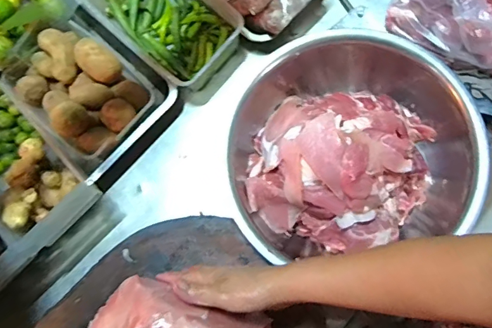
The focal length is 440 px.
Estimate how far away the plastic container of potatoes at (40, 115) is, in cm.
71.5
